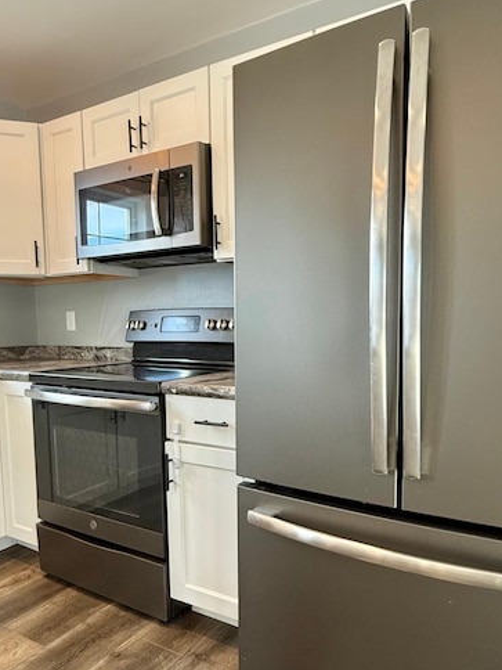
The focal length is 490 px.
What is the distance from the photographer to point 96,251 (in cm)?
228

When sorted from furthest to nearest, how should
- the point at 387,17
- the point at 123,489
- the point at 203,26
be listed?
1. the point at 203,26
2. the point at 123,489
3. the point at 387,17

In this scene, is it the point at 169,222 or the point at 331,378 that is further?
the point at 169,222

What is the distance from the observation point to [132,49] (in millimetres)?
2498

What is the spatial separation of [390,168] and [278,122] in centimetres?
33

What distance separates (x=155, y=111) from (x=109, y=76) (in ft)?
2.62

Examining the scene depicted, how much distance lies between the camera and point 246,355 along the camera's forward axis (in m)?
1.23

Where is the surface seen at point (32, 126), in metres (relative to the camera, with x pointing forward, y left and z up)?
(2.60, 1.08, 1.03)

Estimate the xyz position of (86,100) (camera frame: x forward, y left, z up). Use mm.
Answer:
(2927, 919, 1314)

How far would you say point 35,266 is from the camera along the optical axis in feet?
8.63

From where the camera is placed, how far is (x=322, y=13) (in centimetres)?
210

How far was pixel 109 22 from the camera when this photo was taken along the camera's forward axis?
228 cm

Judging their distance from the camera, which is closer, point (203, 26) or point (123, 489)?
point (123, 489)

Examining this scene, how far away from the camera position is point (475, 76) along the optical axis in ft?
3.00

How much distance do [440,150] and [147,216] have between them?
4.59 ft

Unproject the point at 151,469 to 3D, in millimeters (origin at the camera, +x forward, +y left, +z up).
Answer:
(1753, 353, -494)

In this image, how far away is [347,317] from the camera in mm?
1056

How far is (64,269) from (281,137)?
5.61ft

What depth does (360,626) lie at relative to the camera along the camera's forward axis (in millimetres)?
1054

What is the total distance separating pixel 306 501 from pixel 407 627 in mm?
343

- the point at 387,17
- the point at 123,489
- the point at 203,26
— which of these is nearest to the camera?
the point at 387,17

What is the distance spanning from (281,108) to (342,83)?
0.52 feet

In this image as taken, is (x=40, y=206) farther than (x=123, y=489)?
Yes
